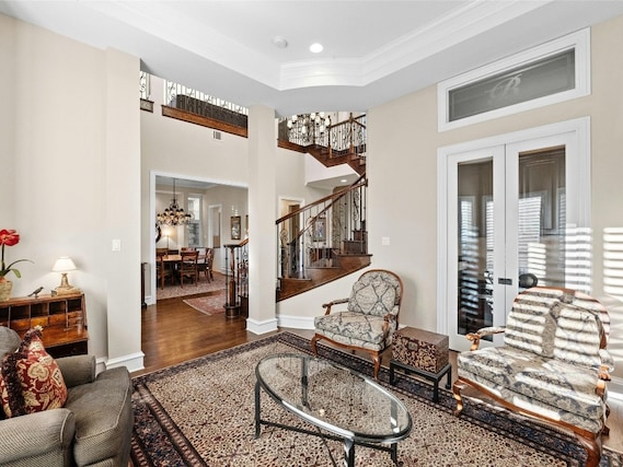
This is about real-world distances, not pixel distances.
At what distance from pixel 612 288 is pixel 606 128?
54.0 inches

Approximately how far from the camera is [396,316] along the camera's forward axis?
11.3 feet

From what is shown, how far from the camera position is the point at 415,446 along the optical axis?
2.01 m

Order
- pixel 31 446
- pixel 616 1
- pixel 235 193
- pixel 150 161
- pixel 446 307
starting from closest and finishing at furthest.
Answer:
pixel 31 446
pixel 616 1
pixel 446 307
pixel 150 161
pixel 235 193

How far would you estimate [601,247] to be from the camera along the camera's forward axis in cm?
269

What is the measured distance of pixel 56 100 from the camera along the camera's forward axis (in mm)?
2936

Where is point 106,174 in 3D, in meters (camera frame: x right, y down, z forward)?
(-2.00, -0.58, 3.04)

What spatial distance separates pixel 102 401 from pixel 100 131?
2.62 meters

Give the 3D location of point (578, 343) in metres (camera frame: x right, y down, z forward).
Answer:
(2.02, 0.84, 2.34)

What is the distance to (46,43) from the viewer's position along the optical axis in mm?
2911

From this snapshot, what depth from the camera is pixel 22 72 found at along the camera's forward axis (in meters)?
2.79

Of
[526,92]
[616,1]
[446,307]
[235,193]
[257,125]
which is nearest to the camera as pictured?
[616,1]

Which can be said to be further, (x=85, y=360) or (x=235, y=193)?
(x=235, y=193)

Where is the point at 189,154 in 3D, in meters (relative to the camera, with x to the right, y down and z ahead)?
(-2.60, -1.69, 6.65)

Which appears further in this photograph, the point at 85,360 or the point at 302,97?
the point at 302,97

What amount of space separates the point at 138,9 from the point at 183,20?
392 mm

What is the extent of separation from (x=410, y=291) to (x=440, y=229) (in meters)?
0.91

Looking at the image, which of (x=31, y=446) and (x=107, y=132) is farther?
(x=107, y=132)

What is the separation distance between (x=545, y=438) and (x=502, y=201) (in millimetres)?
2111

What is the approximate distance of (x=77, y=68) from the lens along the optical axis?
305cm

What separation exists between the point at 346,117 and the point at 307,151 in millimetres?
1561

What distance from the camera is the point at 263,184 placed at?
4466 mm

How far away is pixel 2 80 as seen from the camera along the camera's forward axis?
2692mm
